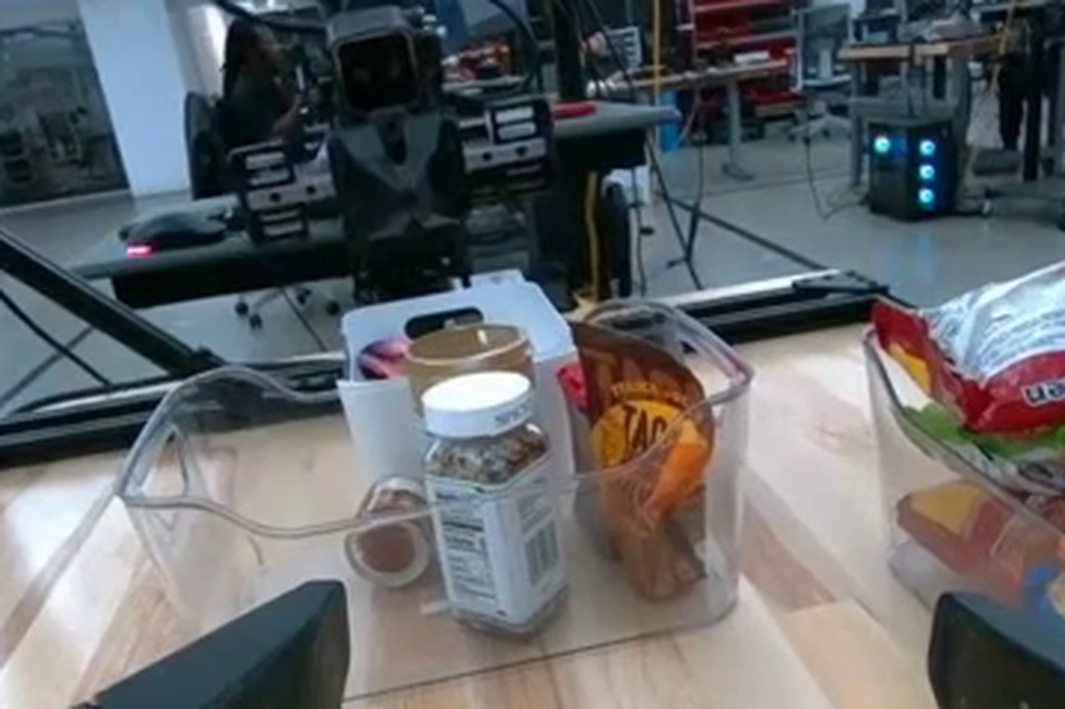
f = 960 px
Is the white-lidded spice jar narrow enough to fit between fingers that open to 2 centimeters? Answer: Nope.
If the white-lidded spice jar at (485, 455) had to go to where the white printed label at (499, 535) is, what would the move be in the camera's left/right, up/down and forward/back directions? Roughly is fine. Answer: 1 centimeter to the right, 3 centimeters down, 0 centimeters forward.
